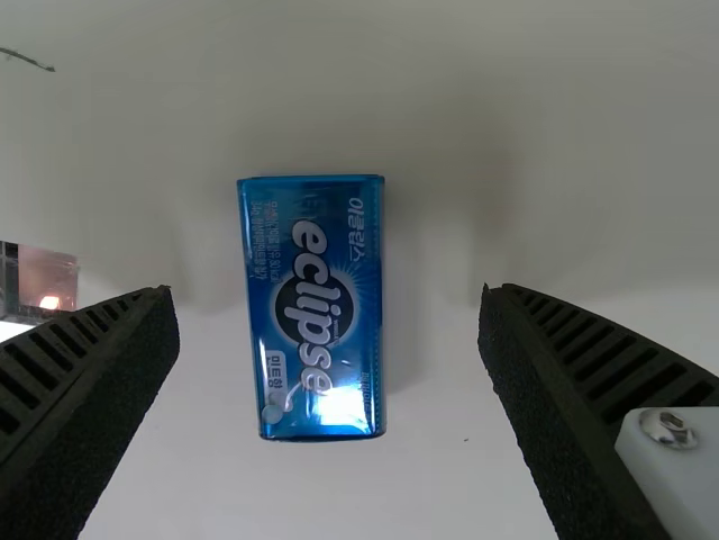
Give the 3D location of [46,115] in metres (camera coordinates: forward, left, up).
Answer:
(0.131, 0.094, 0.046)

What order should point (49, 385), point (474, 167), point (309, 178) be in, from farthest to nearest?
point (474, 167) > point (309, 178) > point (49, 385)

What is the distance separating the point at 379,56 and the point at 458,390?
110 millimetres

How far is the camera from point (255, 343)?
123 mm

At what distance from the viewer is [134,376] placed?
0.300 feet

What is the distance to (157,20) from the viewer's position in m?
0.124

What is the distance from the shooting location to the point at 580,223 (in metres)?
0.139

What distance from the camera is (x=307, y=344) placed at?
0.122 meters

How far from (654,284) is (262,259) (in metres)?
0.126

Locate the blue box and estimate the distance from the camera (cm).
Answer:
[309, 389], 12.5 cm

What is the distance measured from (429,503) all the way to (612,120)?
0.145m

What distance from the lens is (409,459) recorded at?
159 mm

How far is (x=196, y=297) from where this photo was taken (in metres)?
0.145

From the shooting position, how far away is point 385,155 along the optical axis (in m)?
0.134

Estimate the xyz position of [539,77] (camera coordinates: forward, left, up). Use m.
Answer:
(0.128, -0.053, 0.056)

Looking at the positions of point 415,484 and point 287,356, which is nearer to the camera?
point 287,356

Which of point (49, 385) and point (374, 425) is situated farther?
point (374, 425)

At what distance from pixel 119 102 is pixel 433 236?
0.103 meters
